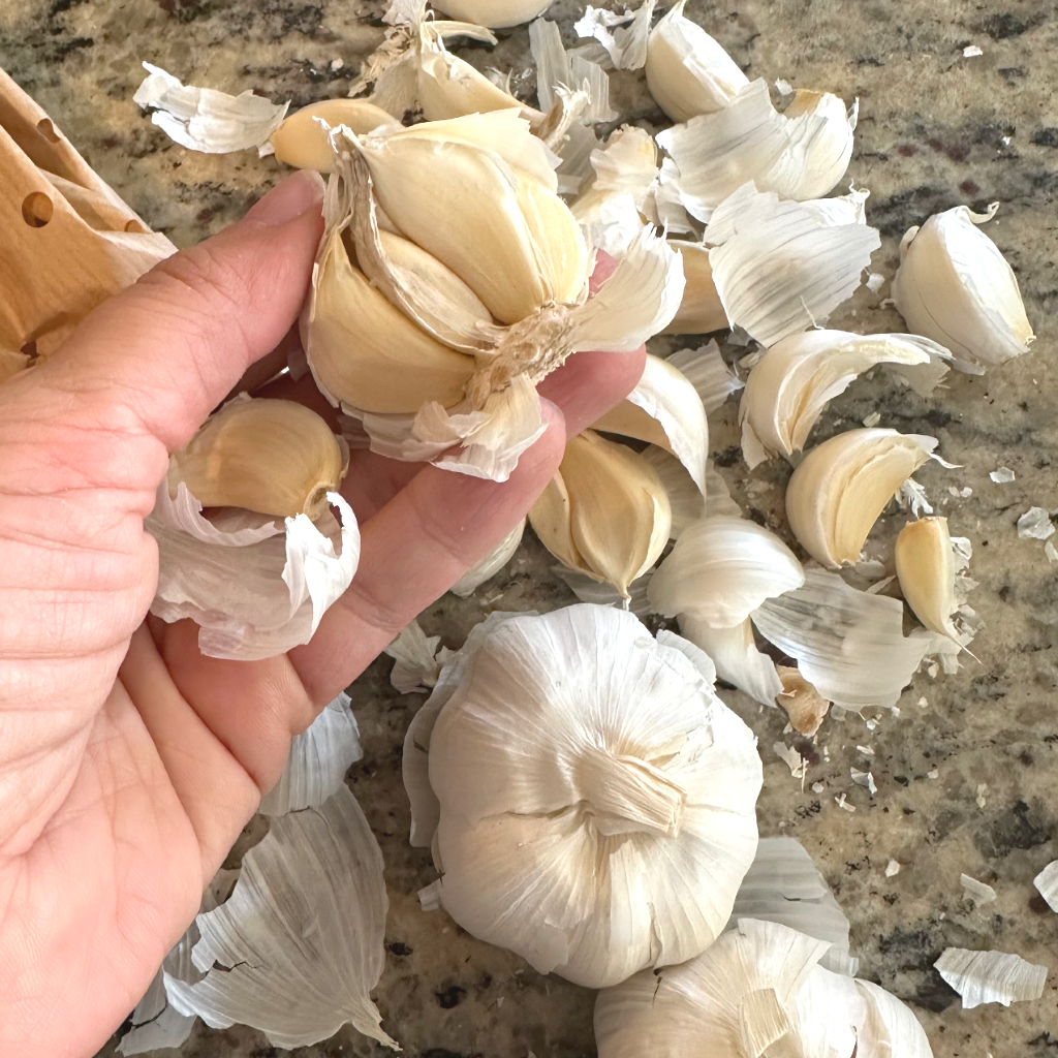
Query: What's the range from the camera to the beige garlic clove at (373, 343)? In millimeters, please. No need to be exact.
Result: 199 mm
